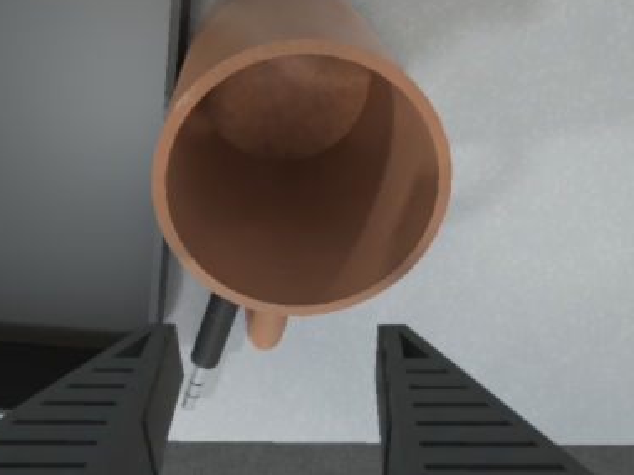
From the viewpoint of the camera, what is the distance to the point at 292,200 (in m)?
0.219

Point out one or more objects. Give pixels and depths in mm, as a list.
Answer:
- plug [208,344]: 277 mm
- mug [297,156]: 249 mm

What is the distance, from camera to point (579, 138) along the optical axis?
26.1 cm

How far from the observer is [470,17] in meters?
0.235

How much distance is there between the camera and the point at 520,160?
26.3cm

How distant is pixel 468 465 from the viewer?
87 millimetres

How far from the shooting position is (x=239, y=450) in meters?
1.572

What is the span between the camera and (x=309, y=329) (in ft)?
0.965
